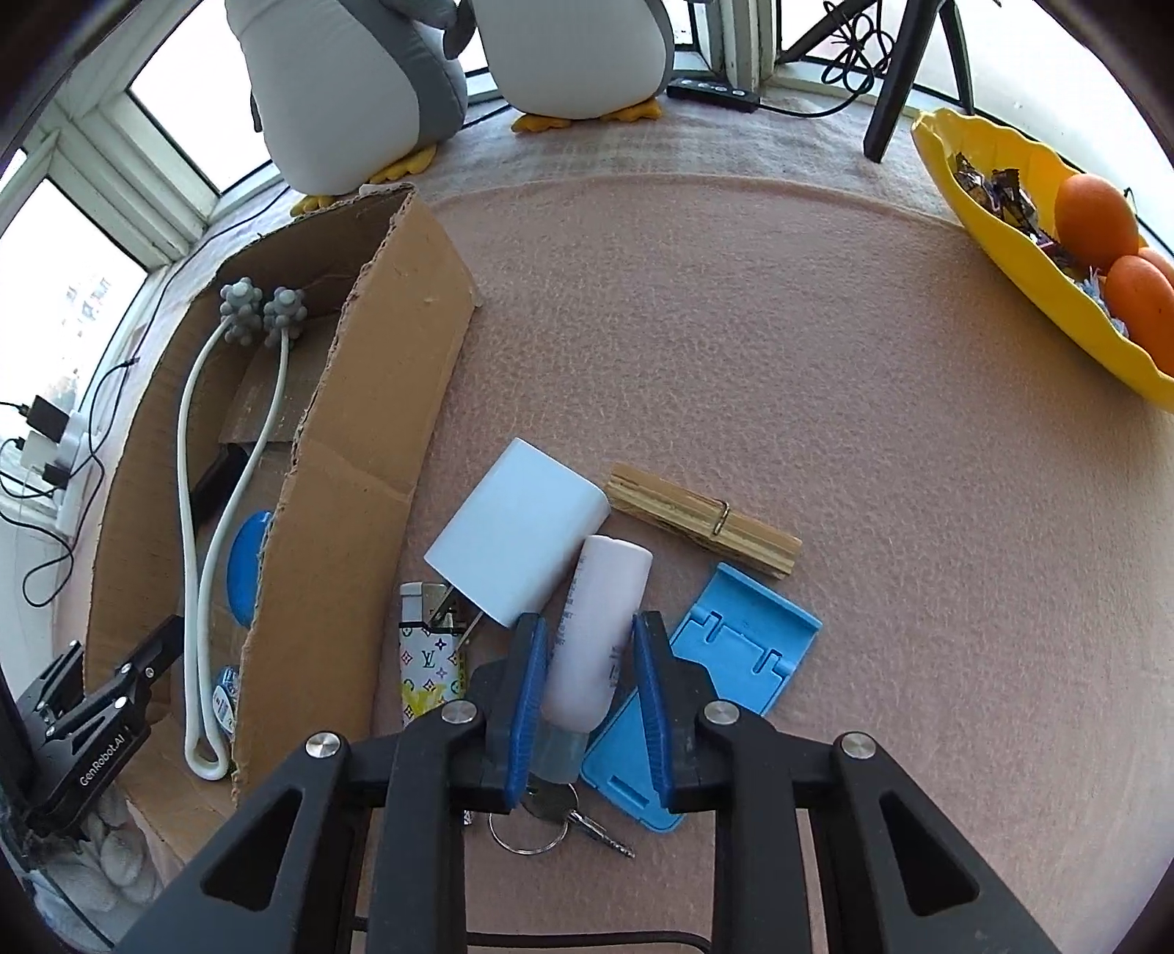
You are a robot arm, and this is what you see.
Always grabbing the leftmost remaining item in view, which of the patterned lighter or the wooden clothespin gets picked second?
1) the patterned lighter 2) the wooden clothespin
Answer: 2)
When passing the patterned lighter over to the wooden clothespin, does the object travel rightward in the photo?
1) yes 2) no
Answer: 1)
